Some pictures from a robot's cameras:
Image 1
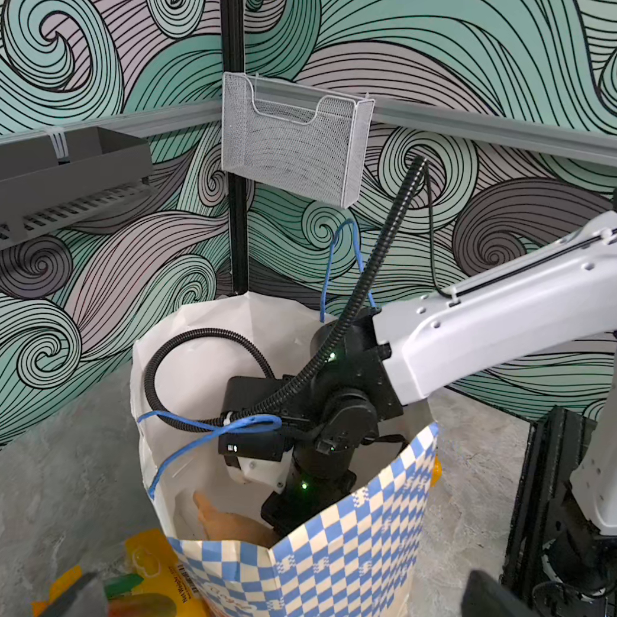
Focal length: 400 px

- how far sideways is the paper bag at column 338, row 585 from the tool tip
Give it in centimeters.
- right 4.0 centimeters
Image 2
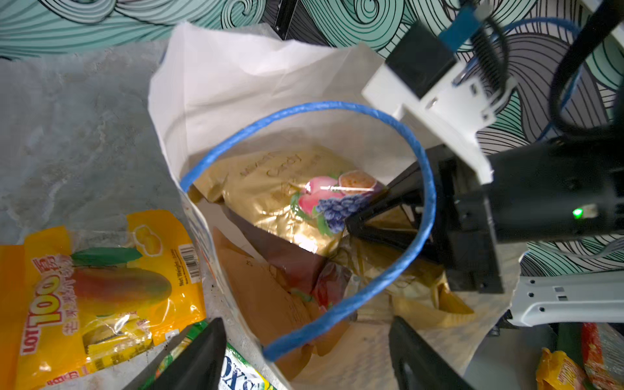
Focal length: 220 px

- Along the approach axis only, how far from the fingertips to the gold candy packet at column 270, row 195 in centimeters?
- 9.0 centimeters
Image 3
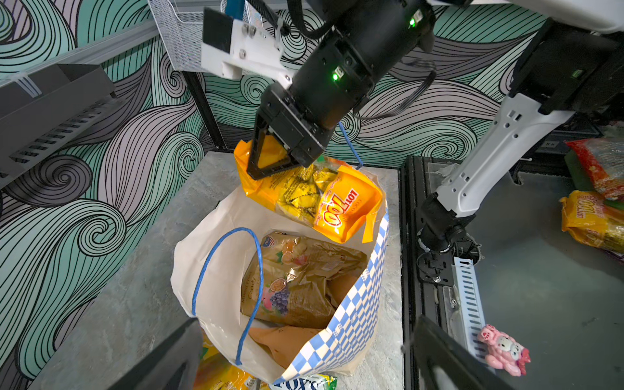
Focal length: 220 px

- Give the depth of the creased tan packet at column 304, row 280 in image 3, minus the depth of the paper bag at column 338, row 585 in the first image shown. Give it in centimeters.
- 16.1 centimeters
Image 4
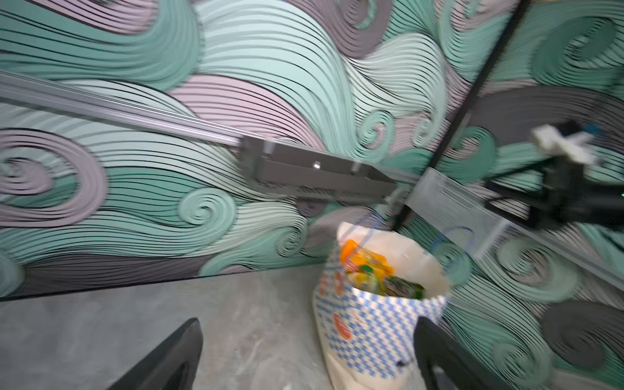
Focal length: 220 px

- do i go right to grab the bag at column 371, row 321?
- yes
